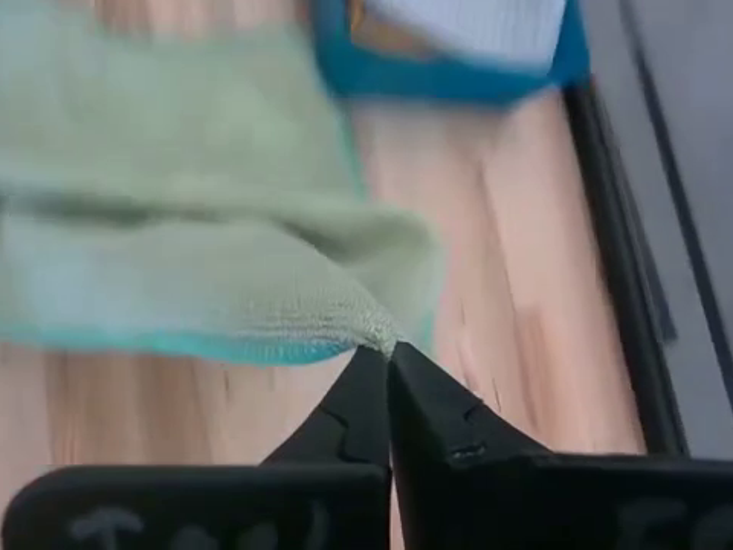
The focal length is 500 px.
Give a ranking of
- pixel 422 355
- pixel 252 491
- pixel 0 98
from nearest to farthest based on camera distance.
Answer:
pixel 252 491, pixel 422 355, pixel 0 98

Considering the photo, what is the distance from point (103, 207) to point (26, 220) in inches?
1.55

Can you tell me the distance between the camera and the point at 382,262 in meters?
0.333

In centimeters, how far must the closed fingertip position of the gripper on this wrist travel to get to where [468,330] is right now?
25.3

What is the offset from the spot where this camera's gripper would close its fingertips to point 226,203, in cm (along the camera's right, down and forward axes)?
(-8.7, -6.2, 18.4)

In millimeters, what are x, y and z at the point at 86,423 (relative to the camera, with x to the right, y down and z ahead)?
(-149, 79, 250)

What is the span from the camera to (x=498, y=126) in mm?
400

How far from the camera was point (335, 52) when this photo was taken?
0.320 m

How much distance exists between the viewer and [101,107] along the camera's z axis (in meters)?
0.282

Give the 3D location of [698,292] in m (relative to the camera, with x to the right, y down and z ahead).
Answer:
(1.079, 0.058, 1.688)

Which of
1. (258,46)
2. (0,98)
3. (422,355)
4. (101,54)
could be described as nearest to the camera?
(422,355)

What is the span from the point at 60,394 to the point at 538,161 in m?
0.372

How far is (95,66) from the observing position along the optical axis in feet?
0.935

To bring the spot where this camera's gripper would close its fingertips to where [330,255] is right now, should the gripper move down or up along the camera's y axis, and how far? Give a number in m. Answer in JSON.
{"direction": "up", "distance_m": 0.031}

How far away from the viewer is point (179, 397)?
10.66 inches

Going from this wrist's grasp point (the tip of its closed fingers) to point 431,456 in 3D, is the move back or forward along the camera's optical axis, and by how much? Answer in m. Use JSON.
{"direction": "back", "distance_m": 0.039}

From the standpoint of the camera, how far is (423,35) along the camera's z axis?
0.354 m

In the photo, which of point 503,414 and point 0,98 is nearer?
point 0,98

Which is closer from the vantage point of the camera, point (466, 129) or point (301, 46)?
point (301, 46)

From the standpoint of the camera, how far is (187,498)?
0.113 feet

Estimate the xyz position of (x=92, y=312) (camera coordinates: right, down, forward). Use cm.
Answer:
(-14.7, 2.0, 25.5)

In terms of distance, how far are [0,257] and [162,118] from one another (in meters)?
0.121

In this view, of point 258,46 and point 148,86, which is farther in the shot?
point 258,46

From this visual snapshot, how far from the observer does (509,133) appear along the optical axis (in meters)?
0.402

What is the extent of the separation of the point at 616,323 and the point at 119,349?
1.191 ft

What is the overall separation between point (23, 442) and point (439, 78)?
1.102ft

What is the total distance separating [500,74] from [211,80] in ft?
0.663
